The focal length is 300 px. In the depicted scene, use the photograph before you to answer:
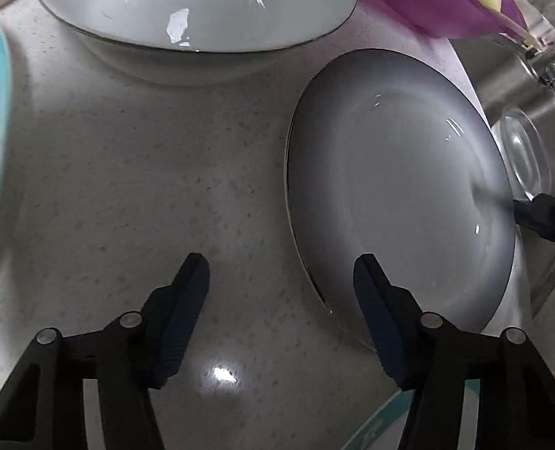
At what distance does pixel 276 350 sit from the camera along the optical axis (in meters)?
0.144

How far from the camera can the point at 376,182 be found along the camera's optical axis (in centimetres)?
17.0

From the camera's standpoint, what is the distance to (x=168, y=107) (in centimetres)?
14.5

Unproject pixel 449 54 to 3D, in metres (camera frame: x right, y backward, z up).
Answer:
(0.191, -0.262, 0.183)

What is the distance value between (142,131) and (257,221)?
0.074 m

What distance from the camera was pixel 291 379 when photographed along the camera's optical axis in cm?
14.3

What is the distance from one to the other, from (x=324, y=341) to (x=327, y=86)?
0.467ft

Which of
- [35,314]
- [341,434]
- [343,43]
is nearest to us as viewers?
[35,314]

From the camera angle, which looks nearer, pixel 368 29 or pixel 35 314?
pixel 35 314

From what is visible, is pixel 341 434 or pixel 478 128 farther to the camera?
pixel 478 128

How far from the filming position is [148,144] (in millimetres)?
139

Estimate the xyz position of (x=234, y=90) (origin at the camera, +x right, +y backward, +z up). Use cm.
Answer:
(-2.5, -16.0, 7.5)

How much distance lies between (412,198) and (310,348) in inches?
4.30

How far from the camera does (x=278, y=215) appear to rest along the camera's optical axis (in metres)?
0.157

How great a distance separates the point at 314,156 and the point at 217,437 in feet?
0.506

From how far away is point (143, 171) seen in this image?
0.446 feet

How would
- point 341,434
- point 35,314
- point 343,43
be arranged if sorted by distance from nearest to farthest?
point 35,314, point 341,434, point 343,43

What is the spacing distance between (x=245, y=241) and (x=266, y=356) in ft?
0.191

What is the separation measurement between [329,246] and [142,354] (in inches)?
4.12

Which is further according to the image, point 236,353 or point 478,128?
point 478,128

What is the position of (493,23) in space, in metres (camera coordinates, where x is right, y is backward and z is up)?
(0.168, -0.154, 0.149)

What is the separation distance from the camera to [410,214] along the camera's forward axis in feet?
0.580

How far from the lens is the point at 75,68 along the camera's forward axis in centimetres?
12.6
